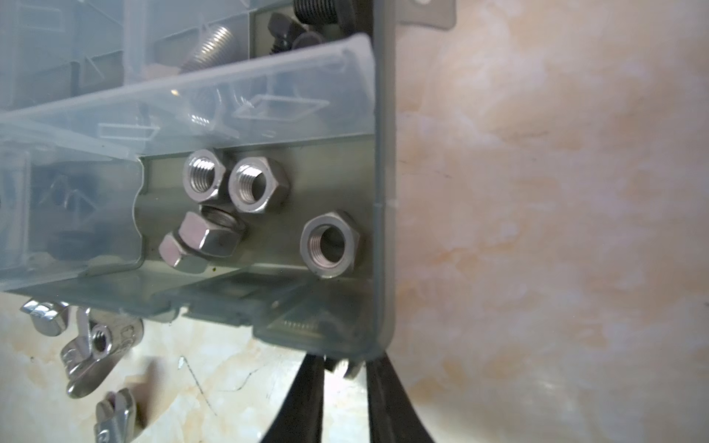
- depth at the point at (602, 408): 8.5 cm
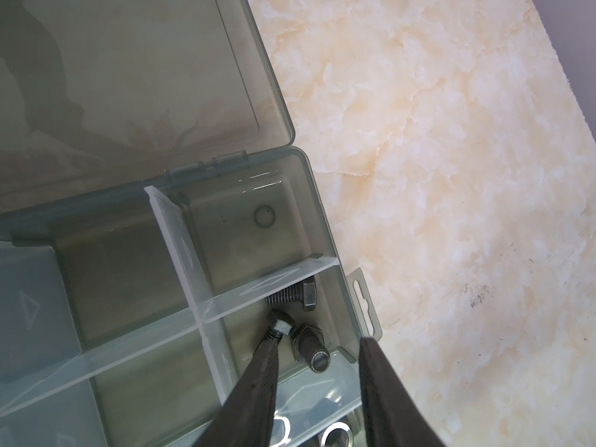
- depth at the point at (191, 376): 16.3 cm
